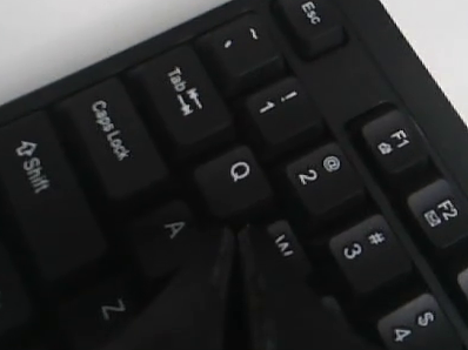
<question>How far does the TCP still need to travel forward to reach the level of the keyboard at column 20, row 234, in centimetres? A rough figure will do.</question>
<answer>1</answer>
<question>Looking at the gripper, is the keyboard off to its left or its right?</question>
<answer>left</answer>
